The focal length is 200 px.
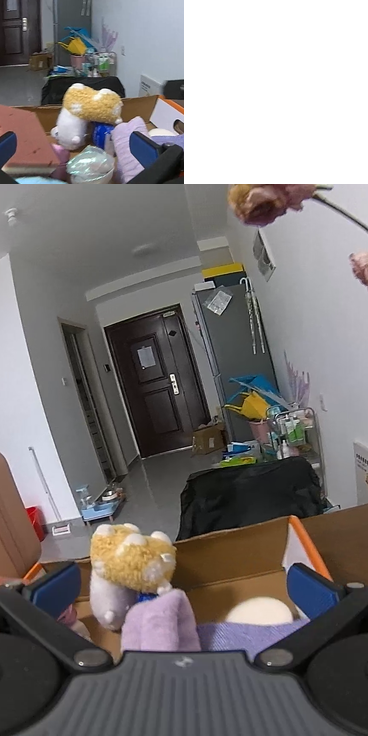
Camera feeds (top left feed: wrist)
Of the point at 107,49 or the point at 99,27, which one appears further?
the point at 99,27

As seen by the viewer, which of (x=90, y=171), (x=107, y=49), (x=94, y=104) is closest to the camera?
(x=90, y=171)

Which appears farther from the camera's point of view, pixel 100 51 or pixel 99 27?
pixel 99 27

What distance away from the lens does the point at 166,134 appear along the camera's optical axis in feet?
1.116

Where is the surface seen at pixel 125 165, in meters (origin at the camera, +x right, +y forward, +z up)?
(0.045, 0.248, -0.097)

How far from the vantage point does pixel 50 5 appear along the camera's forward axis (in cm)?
425.0

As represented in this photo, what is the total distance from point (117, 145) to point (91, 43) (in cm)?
214.7

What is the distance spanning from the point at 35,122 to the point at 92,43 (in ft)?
6.995

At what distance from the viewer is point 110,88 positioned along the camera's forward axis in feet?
3.933

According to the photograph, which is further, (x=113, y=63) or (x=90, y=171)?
(x=113, y=63)

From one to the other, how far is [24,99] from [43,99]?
1.596 m

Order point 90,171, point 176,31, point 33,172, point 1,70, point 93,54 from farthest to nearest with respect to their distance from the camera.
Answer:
point 1,70
point 93,54
point 176,31
point 90,171
point 33,172

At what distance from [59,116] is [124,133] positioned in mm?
129

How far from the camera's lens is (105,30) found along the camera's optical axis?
2.320m

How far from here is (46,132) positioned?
39.9cm

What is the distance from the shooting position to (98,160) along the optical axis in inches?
9.94

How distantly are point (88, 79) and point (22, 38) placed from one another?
12.191ft

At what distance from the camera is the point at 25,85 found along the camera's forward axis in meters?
3.177

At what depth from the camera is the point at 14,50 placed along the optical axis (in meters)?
4.389

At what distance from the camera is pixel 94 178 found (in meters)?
0.234

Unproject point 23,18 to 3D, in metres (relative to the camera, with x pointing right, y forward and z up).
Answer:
(-1.586, 4.196, 1.709)

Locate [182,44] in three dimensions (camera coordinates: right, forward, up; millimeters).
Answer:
(523, 1034, 265)

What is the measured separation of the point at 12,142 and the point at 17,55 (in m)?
4.742
